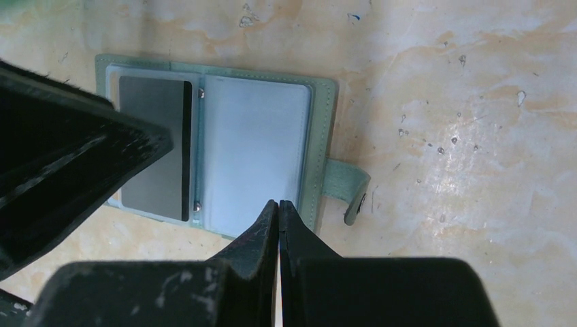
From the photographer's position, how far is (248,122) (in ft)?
0.541

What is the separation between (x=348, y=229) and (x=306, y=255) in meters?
0.092

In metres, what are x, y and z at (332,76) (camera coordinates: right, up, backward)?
(0.023, 0.046, -0.152)

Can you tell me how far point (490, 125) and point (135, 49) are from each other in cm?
20.4

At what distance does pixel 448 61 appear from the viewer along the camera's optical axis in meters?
0.136

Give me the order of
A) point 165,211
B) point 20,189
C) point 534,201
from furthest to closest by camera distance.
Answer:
point 165,211, point 534,201, point 20,189

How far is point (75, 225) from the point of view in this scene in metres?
0.113

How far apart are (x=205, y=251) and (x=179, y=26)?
0.144m

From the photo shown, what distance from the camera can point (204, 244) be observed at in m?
0.201

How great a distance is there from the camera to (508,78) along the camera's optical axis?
0.130m

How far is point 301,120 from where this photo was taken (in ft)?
0.512

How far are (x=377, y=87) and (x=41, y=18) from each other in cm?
23.1

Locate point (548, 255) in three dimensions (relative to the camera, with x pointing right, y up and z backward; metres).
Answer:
(0.125, -0.044, -0.140)

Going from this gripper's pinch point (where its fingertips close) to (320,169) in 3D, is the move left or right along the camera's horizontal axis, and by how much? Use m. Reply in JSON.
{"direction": "right", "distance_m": 0.021}

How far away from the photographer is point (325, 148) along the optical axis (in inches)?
6.30

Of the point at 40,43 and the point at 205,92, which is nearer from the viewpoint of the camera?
the point at 205,92

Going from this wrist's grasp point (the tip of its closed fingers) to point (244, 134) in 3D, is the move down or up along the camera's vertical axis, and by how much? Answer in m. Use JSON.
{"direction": "up", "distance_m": 0.038}

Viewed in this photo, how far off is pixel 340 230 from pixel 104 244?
0.616 ft

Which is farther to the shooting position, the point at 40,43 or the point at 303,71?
the point at 40,43

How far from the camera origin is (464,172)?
14.3 cm

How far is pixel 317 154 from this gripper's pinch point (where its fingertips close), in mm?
35

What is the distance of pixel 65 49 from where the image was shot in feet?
0.658

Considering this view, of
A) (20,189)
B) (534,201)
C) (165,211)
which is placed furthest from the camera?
(165,211)

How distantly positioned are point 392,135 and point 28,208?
15.5 cm

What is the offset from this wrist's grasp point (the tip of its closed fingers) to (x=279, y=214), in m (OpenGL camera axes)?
(0.000, 0.000, 0.028)

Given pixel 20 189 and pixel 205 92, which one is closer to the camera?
pixel 20 189

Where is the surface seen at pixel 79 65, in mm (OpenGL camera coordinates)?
(-144, 69, -200)
